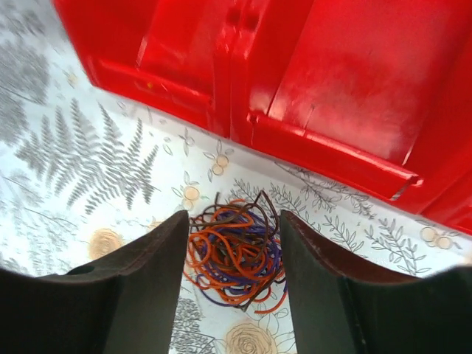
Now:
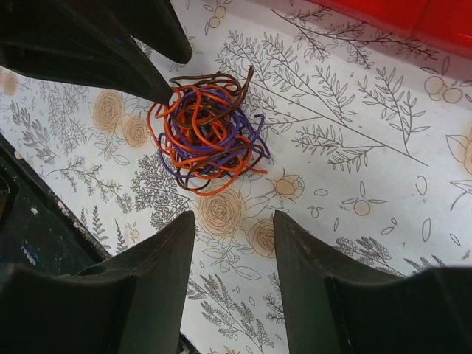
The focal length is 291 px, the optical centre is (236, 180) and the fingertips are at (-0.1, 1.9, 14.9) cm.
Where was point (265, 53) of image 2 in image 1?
[274, 202]
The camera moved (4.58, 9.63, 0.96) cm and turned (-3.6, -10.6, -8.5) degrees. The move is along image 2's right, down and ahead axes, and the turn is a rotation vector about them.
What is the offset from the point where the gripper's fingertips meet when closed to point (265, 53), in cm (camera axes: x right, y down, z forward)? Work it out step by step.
Match in image 1: (274, 202)
Lens distortion: small
Corrected for the turn = (274, 202) rotated by (3.6, 10.6, 8.5) degrees = (328, 194)
Shift in y = 194 − 53 = 141 px
Pixels from centre = 194 − 180 = 14 px
Depth = (focal length × move down − pixels from centre × move ahead) ÷ shift = (291 × 9.63 − 14 × 0.96) ÷ 141 = (2802.33 − 13.44) ÷ 141 = 2788.89 ÷ 141 = 19.8 cm
Right of the camera = (x − centre x) × depth ÷ focal length = (265 − 236) × 19.8 ÷ 291 = 2.0 cm
Down from the camera = (y − centre y) × depth ÷ focal length = (53 − 180) × 19.8 ÷ 291 = -8.6 cm
From the fingertips = (right, down, depth) − fingertips = (2.0, -8.6, 19.8) − (-0.1, 1.9, 14.9) = (2.1, -10.5, 4.9) cm
Would the fingertips close on that exact spot? no
